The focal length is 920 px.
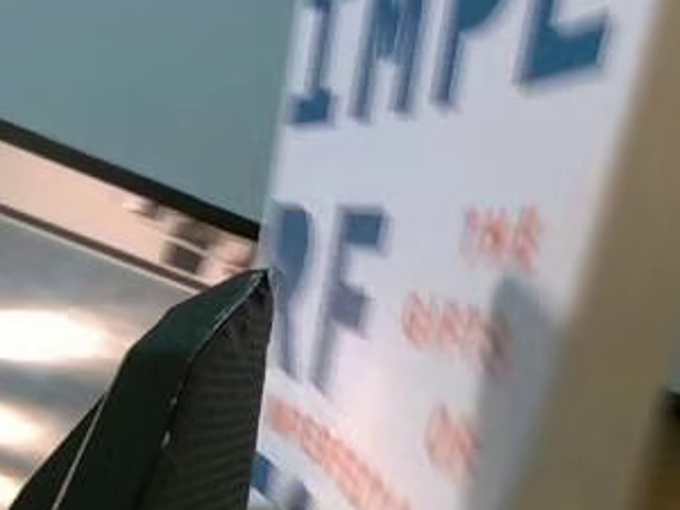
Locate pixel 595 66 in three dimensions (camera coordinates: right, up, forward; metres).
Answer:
(0.033, 0.024, 0.115)

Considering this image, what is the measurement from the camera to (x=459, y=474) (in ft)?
0.407

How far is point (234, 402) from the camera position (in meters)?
0.096

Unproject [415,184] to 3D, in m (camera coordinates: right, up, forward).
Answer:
(0.014, 0.012, 0.164)

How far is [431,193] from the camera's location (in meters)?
0.156

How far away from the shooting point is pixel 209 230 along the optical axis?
3.192ft

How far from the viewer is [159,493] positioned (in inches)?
3.05

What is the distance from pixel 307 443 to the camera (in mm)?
183

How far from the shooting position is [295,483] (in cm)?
18.4

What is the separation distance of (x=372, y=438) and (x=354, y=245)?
4.2cm

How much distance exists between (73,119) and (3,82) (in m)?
0.071

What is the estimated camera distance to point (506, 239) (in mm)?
127

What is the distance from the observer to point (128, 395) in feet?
0.277

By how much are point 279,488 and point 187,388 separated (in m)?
0.111

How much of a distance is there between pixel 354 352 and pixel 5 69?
808 millimetres

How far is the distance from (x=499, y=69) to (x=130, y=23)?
0.759 meters

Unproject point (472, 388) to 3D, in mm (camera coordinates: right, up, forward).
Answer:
(18, -18, 127)
